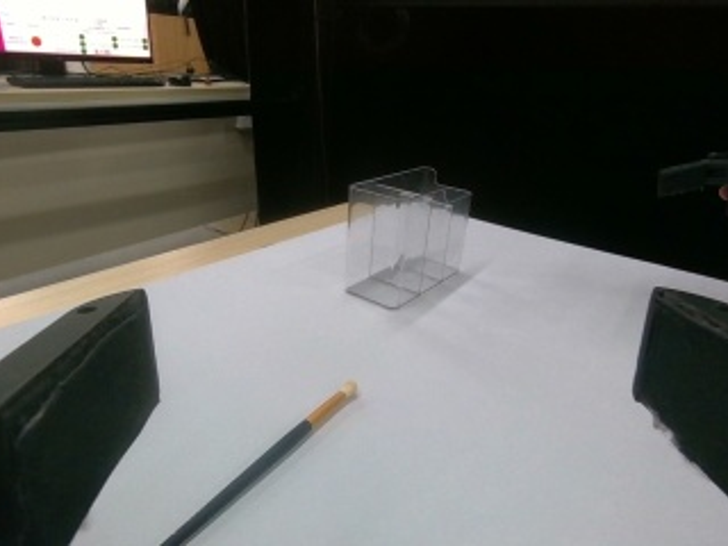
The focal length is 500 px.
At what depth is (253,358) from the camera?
0.355m

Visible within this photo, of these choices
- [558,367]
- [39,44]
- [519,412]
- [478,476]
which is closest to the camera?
[478,476]

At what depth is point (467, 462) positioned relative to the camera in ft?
0.917

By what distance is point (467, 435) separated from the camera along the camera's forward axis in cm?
30.0

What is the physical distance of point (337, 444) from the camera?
0.929 feet

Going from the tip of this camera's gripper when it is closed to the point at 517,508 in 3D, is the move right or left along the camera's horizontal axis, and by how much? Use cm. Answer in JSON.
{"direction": "right", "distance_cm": 7.3}

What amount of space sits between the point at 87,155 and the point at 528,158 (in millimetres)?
1227

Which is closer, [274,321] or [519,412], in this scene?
[519,412]

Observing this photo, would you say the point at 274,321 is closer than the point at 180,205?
Yes

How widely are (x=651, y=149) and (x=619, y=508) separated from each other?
2.535 ft

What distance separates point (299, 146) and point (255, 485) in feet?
4.269

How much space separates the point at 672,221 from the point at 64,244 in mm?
1550

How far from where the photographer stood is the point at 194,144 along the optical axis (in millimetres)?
1703

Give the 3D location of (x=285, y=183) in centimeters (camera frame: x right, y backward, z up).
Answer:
(-24.0, -149.9, 27.4)

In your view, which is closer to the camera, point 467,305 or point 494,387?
point 494,387

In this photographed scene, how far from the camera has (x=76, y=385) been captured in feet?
0.208

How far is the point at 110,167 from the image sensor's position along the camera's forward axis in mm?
1488

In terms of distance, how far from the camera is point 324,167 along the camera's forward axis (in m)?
1.459

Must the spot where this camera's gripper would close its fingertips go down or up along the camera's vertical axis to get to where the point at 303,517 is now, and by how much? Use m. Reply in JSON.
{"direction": "down", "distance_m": 0.111}

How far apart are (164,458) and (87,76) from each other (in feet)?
5.553

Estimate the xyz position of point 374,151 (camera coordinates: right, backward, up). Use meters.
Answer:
(0.026, -1.328, 0.326)

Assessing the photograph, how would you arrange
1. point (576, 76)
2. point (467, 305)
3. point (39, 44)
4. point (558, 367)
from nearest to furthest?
point (558, 367) → point (467, 305) → point (576, 76) → point (39, 44)

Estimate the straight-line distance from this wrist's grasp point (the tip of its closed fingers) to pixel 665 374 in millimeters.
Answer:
56

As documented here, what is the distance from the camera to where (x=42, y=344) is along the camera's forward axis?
65 mm

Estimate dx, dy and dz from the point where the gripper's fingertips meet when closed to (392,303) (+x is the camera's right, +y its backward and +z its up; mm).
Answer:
(19, -324, -20)

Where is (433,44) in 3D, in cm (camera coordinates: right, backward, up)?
(15.6, -111.7, 51.6)

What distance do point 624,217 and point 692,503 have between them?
74.5 cm
